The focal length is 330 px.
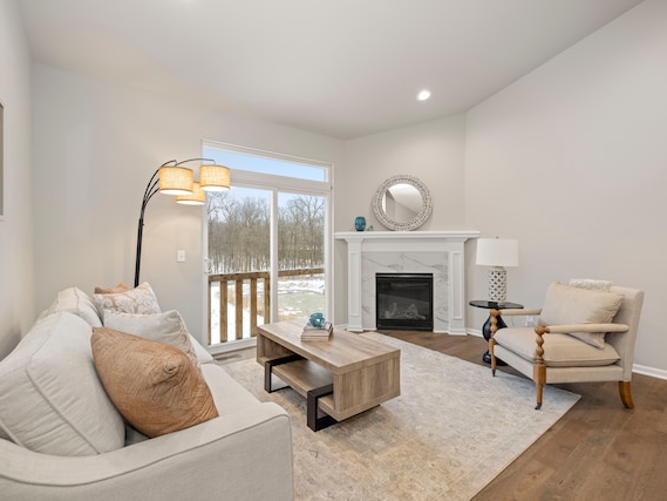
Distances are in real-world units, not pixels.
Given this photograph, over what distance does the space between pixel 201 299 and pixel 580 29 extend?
4.77 m

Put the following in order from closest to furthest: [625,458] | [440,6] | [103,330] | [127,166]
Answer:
[103,330]
[625,458]
[440,6]
[127,166]

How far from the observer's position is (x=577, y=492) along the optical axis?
1669 mm

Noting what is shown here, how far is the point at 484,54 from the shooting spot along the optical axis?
11.2 ft

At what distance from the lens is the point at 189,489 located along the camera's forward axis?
98 cm

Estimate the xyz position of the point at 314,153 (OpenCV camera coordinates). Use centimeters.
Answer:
(-27, -138, 475)

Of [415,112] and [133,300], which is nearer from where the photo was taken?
[133,300]

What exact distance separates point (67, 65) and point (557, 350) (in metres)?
4.56

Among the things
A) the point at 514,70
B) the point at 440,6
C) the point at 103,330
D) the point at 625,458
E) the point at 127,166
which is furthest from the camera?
the point at 514,70

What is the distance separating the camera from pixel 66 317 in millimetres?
1470

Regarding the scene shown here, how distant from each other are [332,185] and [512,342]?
3.15 meters

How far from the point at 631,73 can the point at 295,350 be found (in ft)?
13.1

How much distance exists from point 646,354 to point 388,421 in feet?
8.89

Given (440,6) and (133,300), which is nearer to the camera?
(133,300)

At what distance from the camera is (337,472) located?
1813 millimetres

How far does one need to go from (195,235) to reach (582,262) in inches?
163

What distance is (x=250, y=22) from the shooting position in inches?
102

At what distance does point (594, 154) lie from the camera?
344 centimetres

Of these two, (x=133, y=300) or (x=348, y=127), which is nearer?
(x=133, y=300)

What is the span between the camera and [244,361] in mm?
3517

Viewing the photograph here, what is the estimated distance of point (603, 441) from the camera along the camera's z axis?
6.81 ft

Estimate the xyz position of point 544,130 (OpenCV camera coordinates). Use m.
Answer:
(2.39, -1.35, 3.82)

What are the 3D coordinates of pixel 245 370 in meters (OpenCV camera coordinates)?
(-0.86, 1.17, 3.28)
